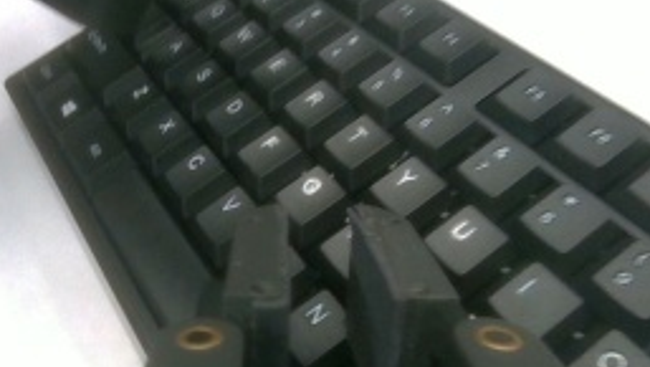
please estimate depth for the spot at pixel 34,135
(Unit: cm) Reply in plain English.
The camera sees the spot at pixel 34,135 at a depth of 17.4 centimetres.
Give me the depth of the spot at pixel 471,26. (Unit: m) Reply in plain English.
The spot at pixel 471,26 has a depth from the camera of 0.166 metres.
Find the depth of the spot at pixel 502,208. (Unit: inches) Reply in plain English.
The spot at pixel 502,208 is at a depth of 5.1 inches.
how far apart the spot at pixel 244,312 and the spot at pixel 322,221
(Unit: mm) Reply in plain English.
The direct distance between the spot at pixel 244,312 and the spot at pixel 322,221 works out to 63 millimetres.
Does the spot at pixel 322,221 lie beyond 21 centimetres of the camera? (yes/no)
No.
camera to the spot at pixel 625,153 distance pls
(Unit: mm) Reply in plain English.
The distance between the lens and the spot at pixel 625,153 is 132 millimetres.
